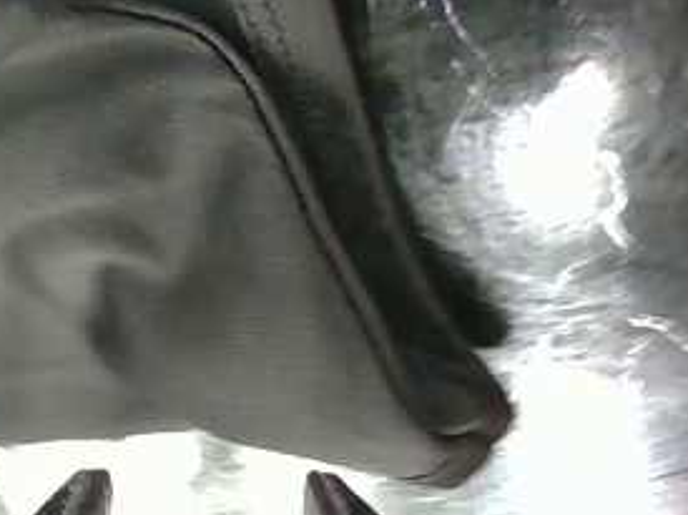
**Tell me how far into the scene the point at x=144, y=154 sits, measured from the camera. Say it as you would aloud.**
One hundred sixty-four millimetres

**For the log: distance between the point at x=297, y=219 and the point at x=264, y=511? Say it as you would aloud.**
Ninety-four millimetres

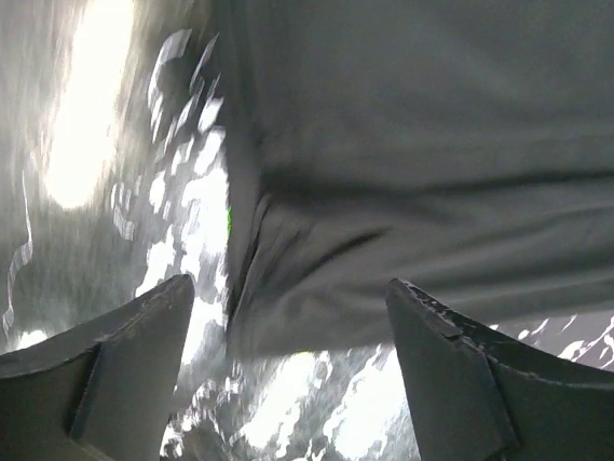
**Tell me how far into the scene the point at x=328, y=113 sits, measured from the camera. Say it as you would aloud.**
One hundred ninety-two millimetres

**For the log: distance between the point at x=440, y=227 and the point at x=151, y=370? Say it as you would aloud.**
One hundred seventy-nine millimetres

